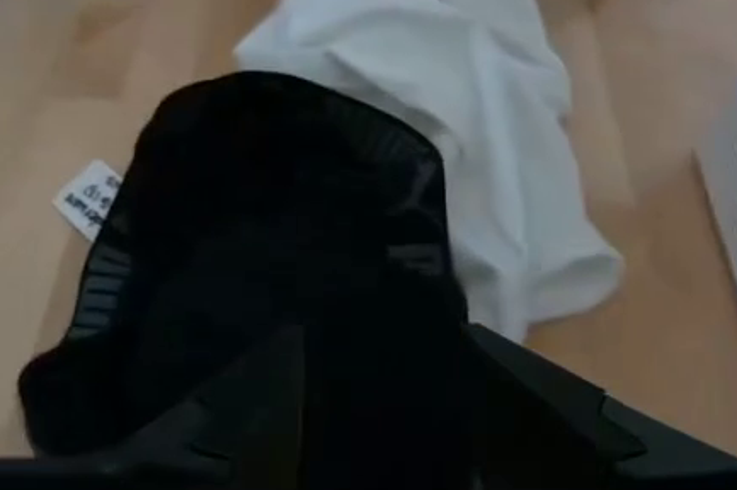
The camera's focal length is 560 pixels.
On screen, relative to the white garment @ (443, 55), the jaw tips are lower.
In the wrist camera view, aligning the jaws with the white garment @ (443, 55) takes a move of 4.8 centimetres to the right and 5.1 centimetres up.
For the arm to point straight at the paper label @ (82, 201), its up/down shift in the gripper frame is 2.5 centimetres down.
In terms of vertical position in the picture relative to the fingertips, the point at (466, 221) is further up.
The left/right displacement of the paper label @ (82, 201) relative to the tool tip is 15.0 centimetres to the left.
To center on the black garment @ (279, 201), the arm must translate left.
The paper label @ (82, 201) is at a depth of 30.7 centimetres.
